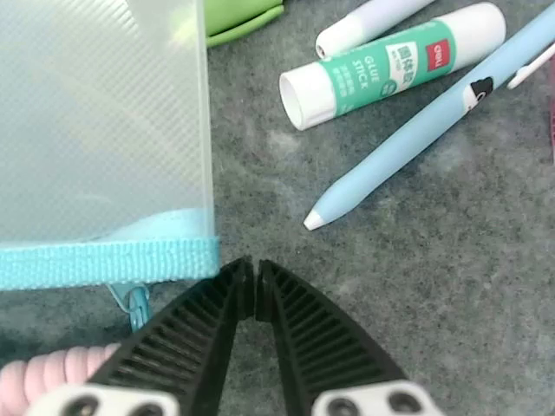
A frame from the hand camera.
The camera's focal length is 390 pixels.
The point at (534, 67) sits 16 cm from the camera.
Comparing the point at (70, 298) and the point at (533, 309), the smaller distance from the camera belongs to the point at (70, 298).
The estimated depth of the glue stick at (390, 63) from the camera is 14 cm.
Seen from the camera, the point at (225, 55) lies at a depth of 14 cm.
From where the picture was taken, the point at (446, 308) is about 15 cm away.
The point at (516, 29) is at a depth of 16 cm.
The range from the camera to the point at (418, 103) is 15 cm.
